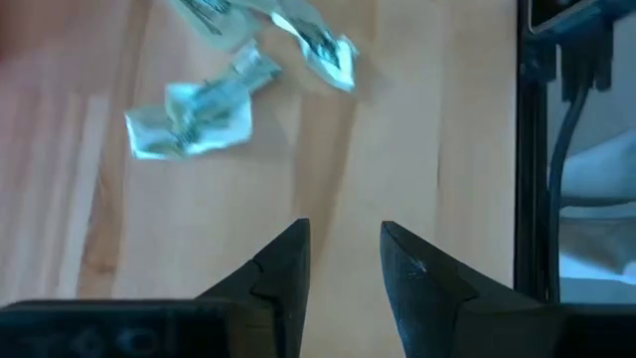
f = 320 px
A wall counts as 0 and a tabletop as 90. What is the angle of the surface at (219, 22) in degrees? 81°
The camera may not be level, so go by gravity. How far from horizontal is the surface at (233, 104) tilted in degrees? 10°
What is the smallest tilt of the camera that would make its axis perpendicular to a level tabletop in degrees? 11°
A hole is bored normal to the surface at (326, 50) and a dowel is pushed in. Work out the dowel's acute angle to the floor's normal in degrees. 5°
